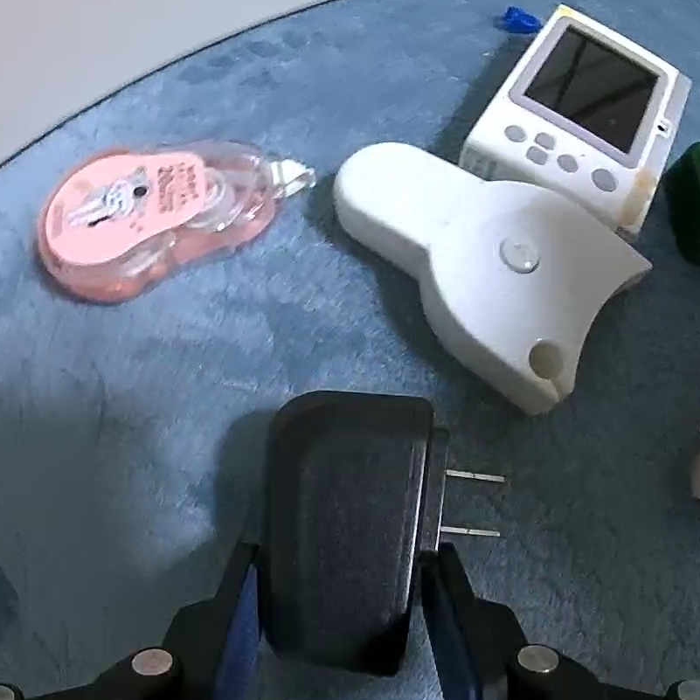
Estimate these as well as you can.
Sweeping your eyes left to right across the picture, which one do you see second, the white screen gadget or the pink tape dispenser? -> the white screen gadget
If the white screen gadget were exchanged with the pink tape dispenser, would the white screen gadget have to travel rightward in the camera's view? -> no
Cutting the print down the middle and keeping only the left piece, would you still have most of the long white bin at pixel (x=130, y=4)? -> yes
